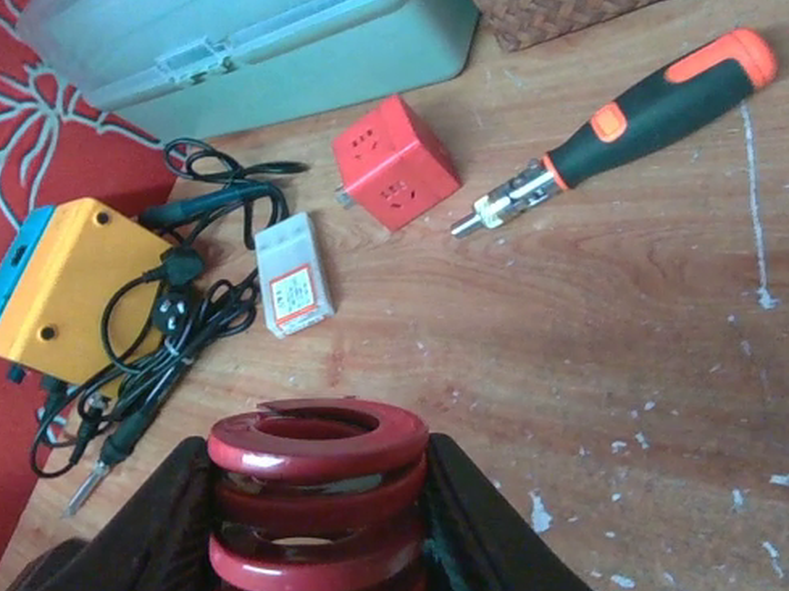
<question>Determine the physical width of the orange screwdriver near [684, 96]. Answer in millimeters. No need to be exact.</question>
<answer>33mm</answer>
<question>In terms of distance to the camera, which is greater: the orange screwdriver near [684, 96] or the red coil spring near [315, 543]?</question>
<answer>the orange screwdriver</answer>
